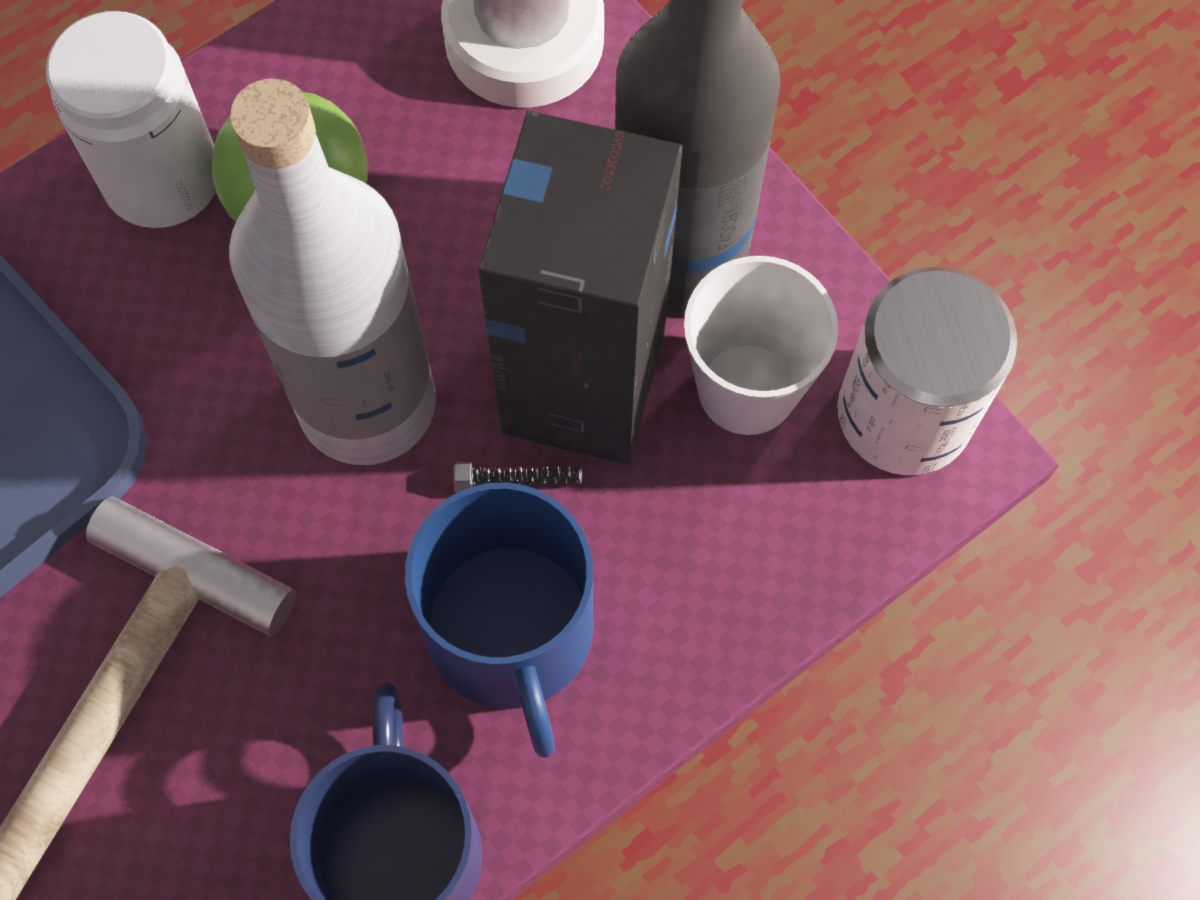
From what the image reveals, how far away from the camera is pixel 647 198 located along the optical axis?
2.515ft

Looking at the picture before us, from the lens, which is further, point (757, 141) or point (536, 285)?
point (757, 141)

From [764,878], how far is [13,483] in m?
1.018

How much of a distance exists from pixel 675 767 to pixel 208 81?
1.569 ft

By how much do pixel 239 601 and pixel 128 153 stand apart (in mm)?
238

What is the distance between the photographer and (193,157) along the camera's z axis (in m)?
0.945

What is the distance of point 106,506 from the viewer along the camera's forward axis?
908 millimetres

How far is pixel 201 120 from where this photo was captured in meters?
0.947

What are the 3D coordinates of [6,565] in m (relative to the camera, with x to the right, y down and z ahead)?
(-0.307, 0.060, 0.909)

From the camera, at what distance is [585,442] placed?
0.926 m

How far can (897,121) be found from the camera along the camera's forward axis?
202.8 cm

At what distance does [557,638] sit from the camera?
0.805m

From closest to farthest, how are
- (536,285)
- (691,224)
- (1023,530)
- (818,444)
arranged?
(536,285), (691,224), (818,444), (1023,530)

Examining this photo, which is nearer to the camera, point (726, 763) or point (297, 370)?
point (297, 370)

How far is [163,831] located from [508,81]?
0.445 metres

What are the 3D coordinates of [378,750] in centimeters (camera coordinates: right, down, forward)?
(-10.2, 13.9, 81.0)

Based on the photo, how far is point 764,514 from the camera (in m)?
0.934

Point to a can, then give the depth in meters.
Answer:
(925,369), 0.844 meters
